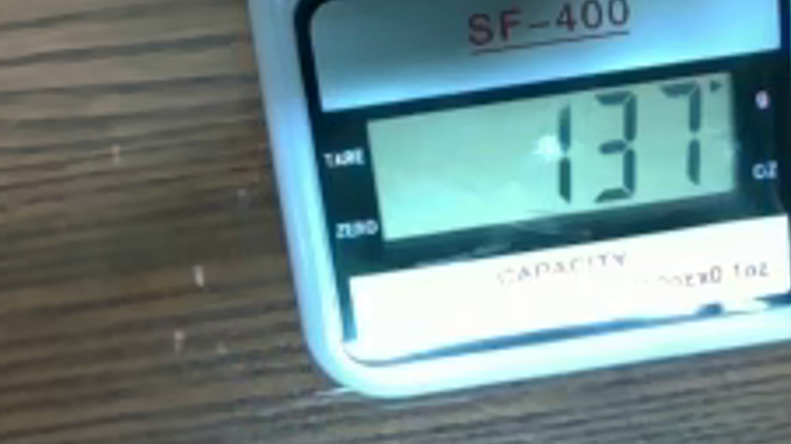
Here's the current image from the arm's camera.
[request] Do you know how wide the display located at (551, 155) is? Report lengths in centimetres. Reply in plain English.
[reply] For the display located at (551, 155), the width is 1.8 centimetres.
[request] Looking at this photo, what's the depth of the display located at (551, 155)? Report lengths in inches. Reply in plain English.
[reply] Along the camera's viewing axis, the display located at (551, 155) is 6.4 inches out.
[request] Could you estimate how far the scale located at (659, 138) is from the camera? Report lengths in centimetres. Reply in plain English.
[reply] The camera sees the scale located at (659, 138) at a depth of 16.3 centimetres.
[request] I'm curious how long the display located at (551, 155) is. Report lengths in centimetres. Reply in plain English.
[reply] The longest visible dimension of the display located at (551, 155) is 5.2 centimetres.
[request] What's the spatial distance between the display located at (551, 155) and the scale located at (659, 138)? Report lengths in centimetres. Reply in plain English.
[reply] Between the display located at (551, 155) and the scale located at (659, 138), the distance is 1.6 centimetres.
